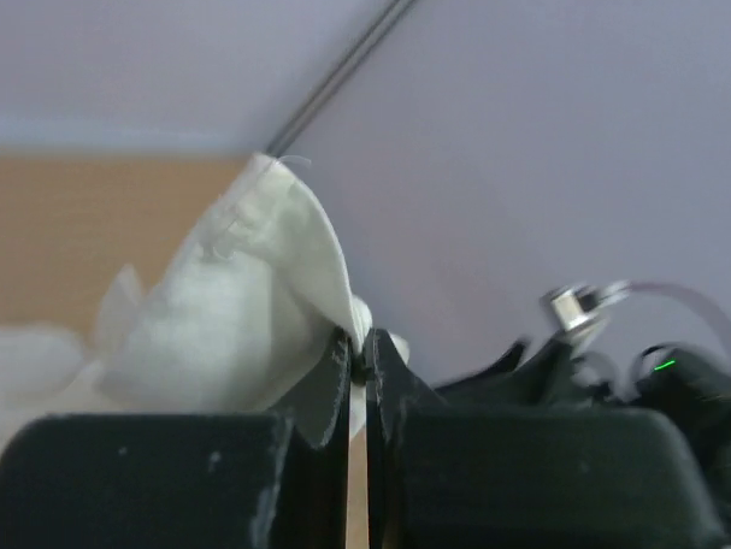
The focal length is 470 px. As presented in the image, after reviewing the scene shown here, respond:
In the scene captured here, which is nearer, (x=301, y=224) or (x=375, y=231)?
(x=301, y=224)

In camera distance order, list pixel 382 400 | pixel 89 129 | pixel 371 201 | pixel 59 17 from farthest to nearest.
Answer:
pixel 371 201
pixel 89 129
pixel 59 17
pixel 382 400

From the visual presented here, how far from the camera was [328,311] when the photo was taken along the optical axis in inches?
5.42

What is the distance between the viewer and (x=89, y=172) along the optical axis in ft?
2.269

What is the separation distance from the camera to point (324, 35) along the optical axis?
78.2cm

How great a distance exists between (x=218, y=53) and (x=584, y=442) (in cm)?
76.5

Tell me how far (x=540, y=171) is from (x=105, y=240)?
0.635 metres

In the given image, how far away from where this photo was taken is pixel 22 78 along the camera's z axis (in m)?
0.544

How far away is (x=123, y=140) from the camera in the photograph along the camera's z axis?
0.719 meters

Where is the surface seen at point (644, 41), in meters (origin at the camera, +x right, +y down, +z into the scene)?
(0.371, -0.309, 0.616)

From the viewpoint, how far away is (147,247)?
2.247 feet

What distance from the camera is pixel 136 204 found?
0.718 metres

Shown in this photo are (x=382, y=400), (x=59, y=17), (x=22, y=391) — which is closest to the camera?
(x=382, y=400)

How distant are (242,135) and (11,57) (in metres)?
0.406

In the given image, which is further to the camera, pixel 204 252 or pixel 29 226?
pixel 29 226

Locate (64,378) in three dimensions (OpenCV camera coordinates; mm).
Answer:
(-325, 113, 510)

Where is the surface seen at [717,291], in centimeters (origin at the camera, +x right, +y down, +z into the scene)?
(47.1, 2.3, 61.9)

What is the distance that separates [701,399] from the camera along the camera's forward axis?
33.5 cm

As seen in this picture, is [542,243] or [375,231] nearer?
[542,243]

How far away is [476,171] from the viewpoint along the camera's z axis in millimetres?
774

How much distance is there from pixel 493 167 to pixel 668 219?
261 millimetres

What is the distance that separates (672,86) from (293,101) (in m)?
0.612

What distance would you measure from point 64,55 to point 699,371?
712 millimetres
